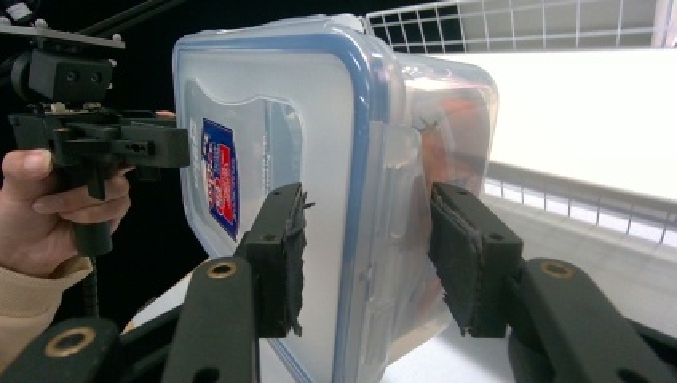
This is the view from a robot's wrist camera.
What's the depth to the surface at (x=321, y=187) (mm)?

Looks like 97 mm.

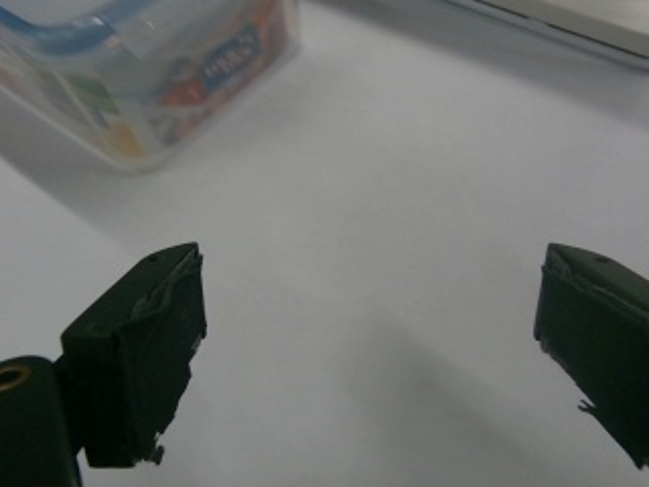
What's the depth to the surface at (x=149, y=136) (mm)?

Looks like 178 mm.

